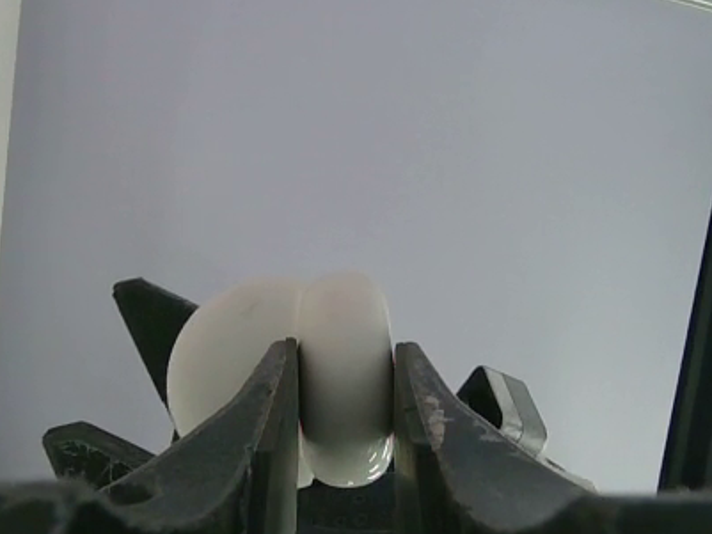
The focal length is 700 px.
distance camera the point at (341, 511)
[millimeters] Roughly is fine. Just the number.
256
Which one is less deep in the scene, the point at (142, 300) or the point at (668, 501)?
point at (668, 501)
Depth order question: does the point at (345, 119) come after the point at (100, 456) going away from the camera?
yes
